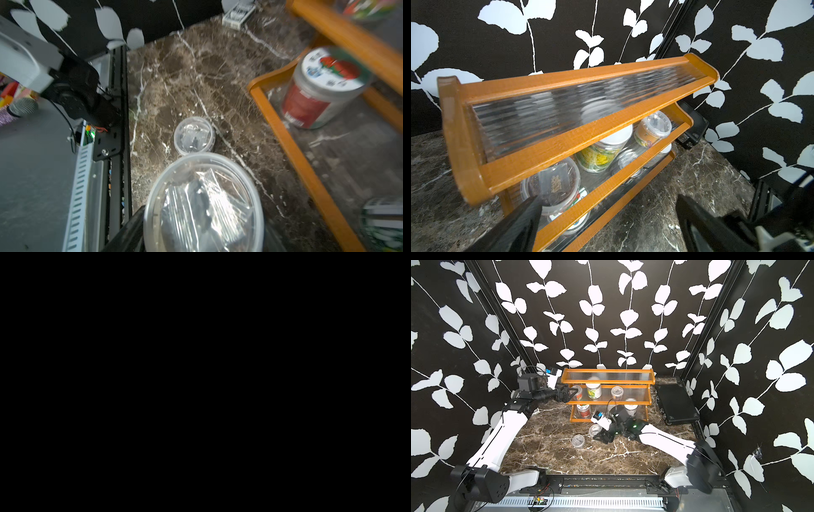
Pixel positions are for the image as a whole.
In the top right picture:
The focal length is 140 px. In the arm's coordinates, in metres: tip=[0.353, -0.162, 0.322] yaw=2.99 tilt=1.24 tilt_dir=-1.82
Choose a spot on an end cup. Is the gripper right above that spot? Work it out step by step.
End cup: pixel (553, 185)
Where the gripper would land: (570, 243)
Error right in the image ≈ -0.046 m
Error up in the image ≈ 0.038 m
Image right, in the arm's axes = (cos(yaw), sin(yaw)) = (cos(2.99), sin(2.99)) = (-0.989, 0.151)
Image up, in the arm's axes = (-sin(yaw), cos(yaw)) = (-0.151, -0.989)
Move = error right · image right + error up · image up = -0.046 · (-0.989, 0.151) + 0.038 · (-0.151, -0.989) = (0.040, -0.045) m
Goal = tip + move = (0.353, -0.162) + (0.040, -0.045) = (0.393, -0.207) m
Length of the move = √(0.040² + (-0.045)²) = 0.060 m
Lined up (within 0.02 m)? 0.060 ≥ 0.02, so no
